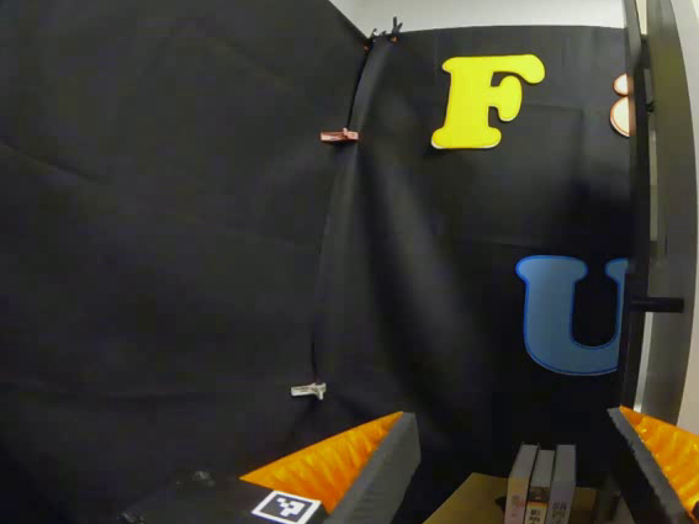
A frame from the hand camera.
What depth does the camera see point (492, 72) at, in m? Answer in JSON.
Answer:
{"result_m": 0.776}
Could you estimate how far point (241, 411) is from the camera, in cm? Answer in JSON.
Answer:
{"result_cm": 75.8}
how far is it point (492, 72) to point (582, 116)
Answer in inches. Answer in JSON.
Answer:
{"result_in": 10.0}
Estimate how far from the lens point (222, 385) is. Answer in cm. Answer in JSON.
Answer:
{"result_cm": 72.9}
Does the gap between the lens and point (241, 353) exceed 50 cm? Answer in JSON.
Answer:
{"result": true}
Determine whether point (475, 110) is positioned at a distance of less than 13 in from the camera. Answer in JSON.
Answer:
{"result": false}
